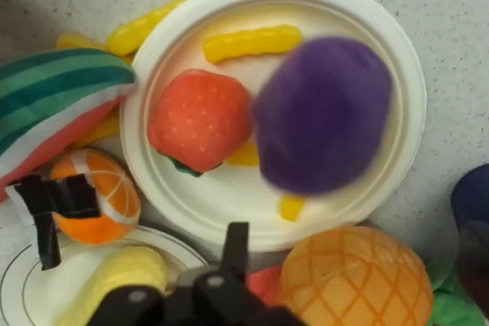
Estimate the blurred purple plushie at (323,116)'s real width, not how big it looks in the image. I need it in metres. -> ~0.077m.
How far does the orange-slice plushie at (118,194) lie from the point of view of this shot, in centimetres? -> ~26.4cm.
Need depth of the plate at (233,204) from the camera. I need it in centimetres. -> ~31.6cm.
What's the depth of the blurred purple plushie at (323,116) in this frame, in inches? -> ~9.8in.
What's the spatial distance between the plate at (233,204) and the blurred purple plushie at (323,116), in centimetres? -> ~9.7cm.
